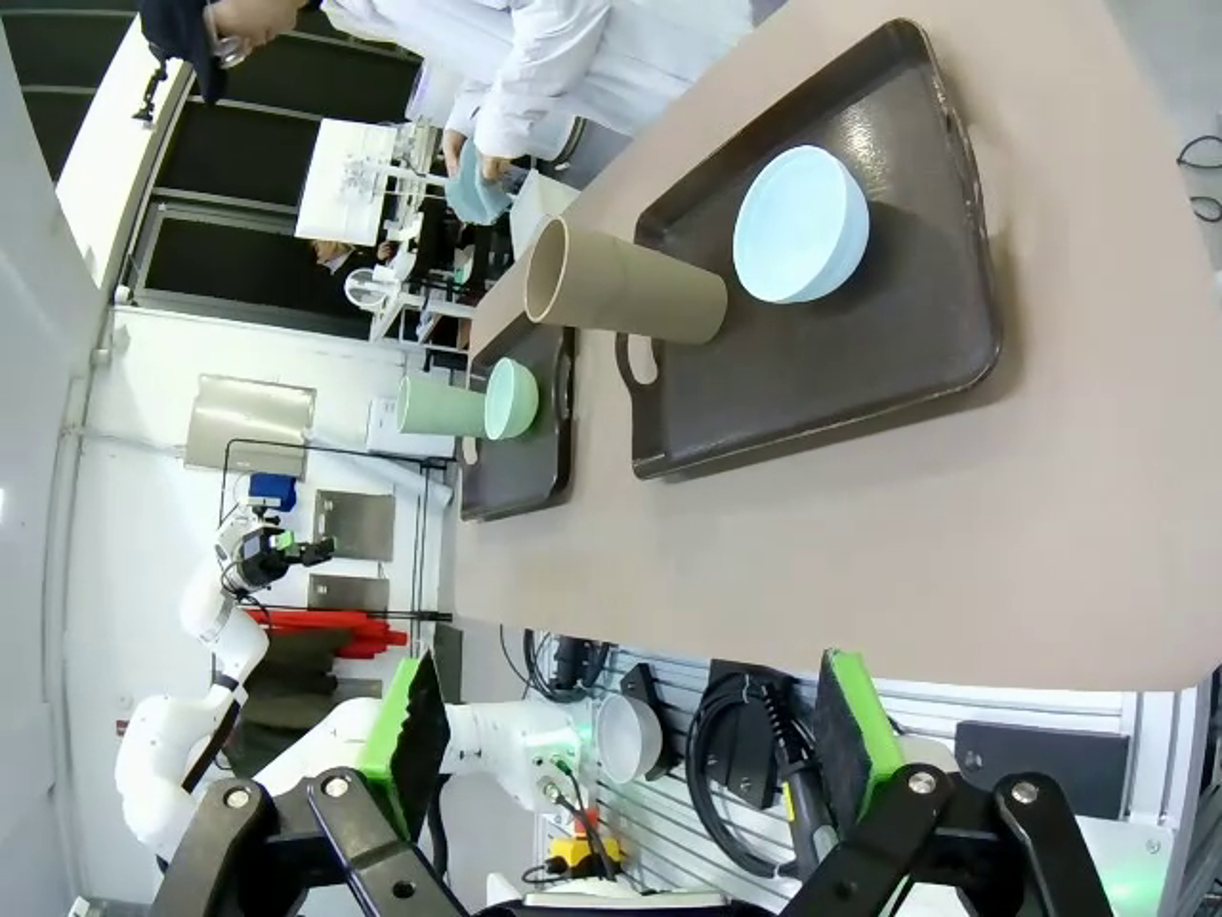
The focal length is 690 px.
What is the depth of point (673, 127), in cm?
71.3
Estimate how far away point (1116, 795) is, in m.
0.35
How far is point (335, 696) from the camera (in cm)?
390.9
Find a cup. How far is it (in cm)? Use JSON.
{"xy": [592, 277], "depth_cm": 51.6}
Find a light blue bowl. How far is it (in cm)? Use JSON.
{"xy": [804, 214], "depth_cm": 43.6}
